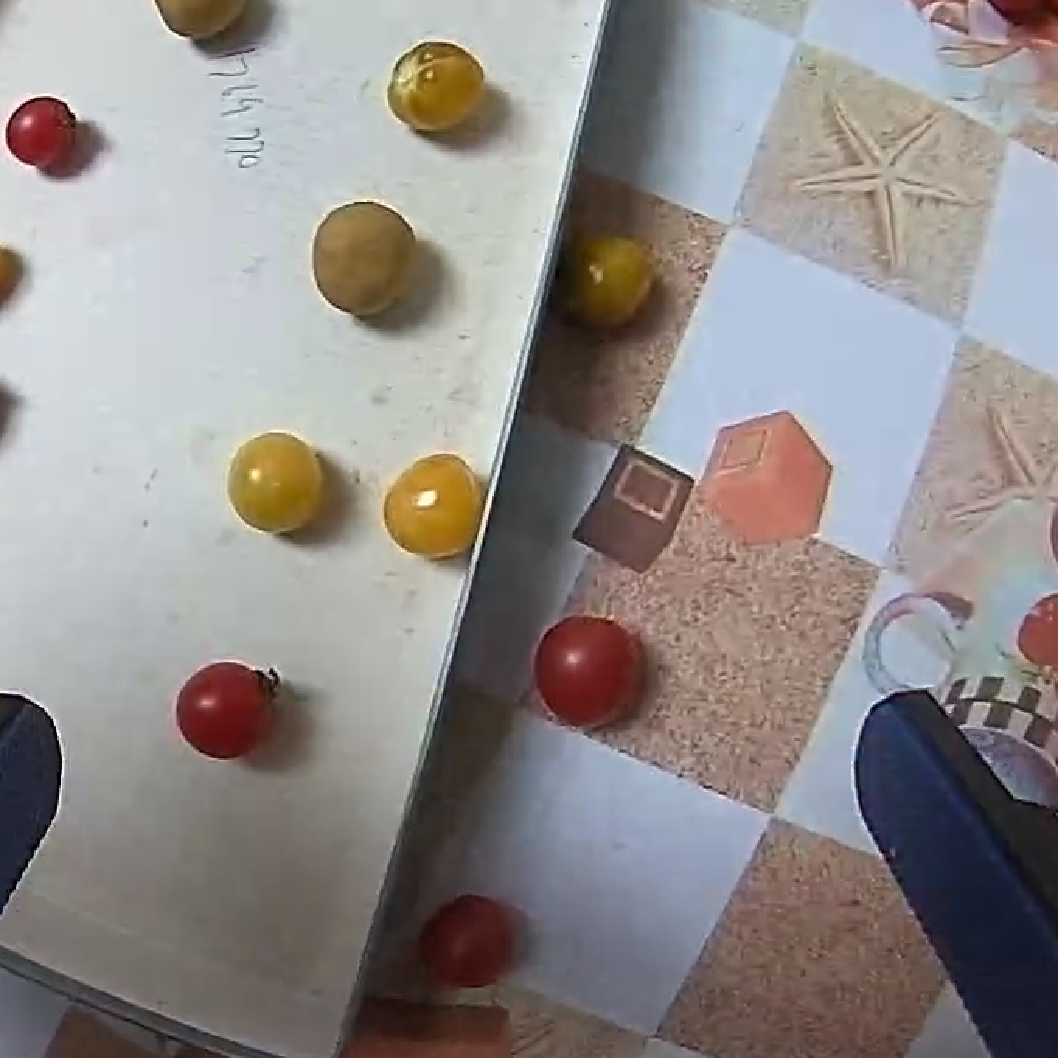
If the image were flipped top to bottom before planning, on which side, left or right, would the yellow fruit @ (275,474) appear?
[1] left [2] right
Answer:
[1]
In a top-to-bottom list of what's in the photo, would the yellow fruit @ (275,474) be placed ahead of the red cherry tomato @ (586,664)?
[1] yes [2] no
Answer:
[1]
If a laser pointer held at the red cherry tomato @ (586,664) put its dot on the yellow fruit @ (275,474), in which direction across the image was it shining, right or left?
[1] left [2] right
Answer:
[1]
